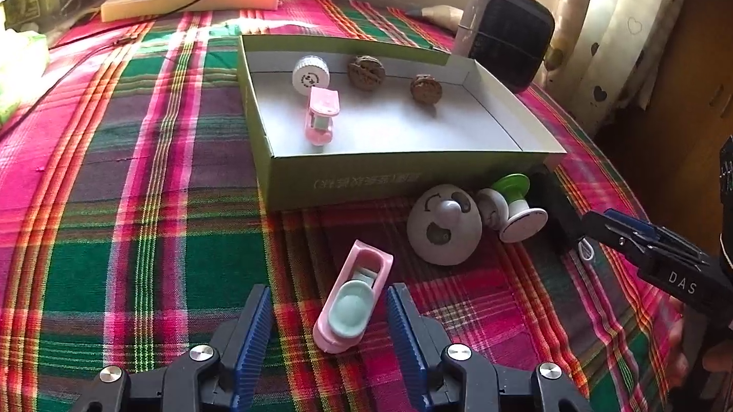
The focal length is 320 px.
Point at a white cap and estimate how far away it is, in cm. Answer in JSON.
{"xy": [309, 73], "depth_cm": 20.9}
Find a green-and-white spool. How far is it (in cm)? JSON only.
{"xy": [512, 206], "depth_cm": 16.7}
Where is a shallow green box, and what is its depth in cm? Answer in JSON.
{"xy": [379, 181], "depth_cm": 15.8}
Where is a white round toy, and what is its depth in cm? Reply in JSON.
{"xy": [441, 227], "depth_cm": 14.9}
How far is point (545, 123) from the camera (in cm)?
32.4
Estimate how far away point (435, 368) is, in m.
0.07
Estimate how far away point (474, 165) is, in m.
0.17
